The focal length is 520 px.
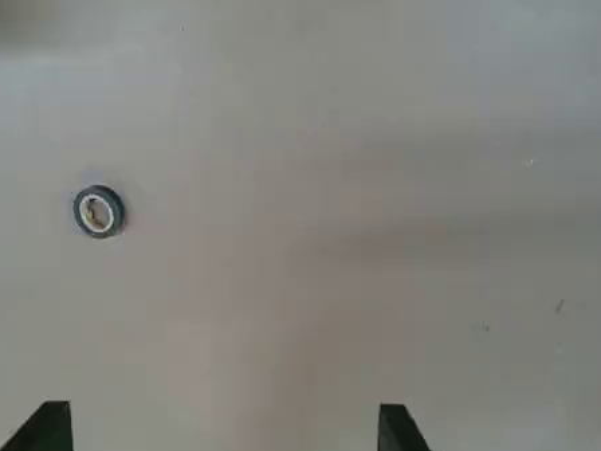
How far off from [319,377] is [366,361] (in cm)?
5.8

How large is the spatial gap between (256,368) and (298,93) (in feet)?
1.033

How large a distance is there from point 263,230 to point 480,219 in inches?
9.28

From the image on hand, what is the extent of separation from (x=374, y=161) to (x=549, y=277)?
24.0 cm

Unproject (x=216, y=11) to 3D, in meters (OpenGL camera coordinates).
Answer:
(-0.083, 0.210, -0.510)

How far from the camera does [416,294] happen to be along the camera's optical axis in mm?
598

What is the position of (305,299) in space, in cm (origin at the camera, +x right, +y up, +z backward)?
(0.4, -8.5, -59.0)

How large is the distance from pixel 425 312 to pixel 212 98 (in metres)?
0.334

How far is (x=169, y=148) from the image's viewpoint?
1.762 feet

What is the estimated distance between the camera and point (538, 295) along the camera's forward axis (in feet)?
1.996

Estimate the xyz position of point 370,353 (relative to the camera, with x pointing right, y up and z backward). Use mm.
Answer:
(81, -150, -612)

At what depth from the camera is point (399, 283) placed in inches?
23.36

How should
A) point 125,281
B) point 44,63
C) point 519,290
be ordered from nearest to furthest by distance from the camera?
1. point 44,63
2. point 125,281
3. point 519,290

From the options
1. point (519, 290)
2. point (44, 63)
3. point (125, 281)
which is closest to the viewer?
point (44, 63)

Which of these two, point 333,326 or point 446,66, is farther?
point 333,326

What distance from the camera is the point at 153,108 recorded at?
0.527 m

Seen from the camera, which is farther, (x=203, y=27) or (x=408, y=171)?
(x=408, y=171)

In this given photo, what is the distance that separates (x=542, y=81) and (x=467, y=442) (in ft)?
1.403

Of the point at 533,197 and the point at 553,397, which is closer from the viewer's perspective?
the point at 533,197

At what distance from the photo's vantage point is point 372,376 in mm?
620

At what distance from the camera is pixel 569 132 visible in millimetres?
565

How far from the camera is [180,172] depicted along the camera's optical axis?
1.785 ft

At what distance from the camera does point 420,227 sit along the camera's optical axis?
579mm
